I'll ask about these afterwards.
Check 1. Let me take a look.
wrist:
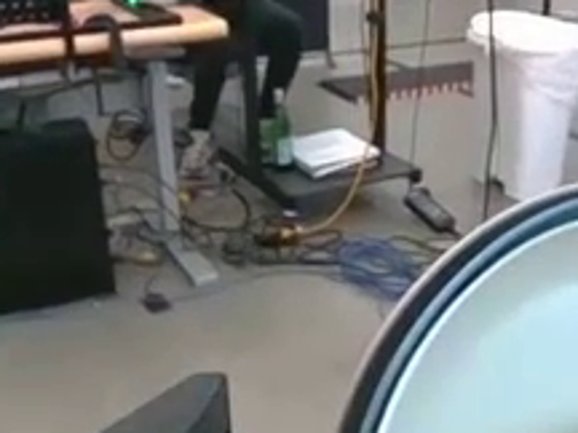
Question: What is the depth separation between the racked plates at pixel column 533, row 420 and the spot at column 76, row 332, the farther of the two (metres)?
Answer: 1.96 m

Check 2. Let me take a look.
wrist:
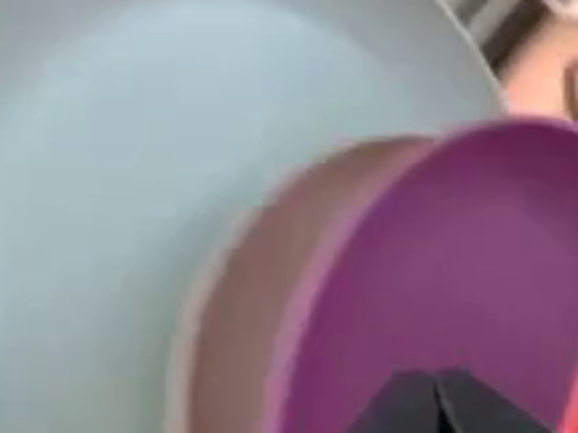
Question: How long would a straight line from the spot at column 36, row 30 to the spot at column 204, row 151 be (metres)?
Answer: 0.07 m

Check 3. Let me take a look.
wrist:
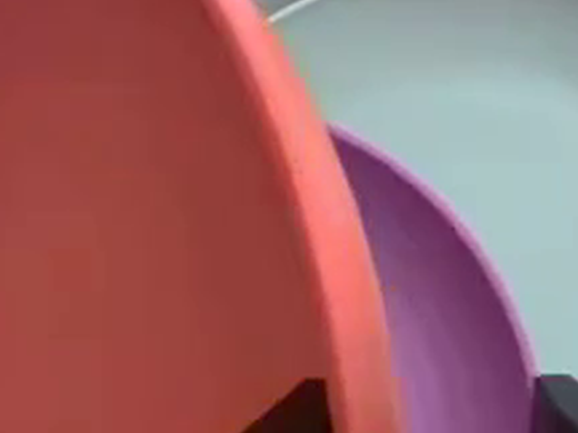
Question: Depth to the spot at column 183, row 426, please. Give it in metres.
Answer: 0.15 m

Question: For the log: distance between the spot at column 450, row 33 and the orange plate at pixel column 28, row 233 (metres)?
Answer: 0.15 m

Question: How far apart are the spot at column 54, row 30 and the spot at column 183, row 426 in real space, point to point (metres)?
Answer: 0.08 m

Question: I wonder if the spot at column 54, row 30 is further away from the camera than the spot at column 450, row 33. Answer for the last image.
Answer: no

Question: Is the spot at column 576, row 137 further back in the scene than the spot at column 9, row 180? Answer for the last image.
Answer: yes

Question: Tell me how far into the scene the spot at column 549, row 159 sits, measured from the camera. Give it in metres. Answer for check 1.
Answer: 3.04 m

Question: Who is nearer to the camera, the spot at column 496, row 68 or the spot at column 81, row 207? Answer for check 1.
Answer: the spot at column 81, row 207

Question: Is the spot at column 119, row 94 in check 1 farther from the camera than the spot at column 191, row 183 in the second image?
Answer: yes

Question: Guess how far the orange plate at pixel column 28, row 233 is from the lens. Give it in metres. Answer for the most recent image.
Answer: 0.18 m

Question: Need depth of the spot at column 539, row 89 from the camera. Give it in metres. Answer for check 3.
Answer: 0.27 m

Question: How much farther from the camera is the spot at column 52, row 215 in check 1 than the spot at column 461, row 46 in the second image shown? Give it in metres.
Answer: 2.04 m

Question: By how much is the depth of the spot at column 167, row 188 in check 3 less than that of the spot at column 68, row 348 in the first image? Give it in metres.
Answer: 2.12 m

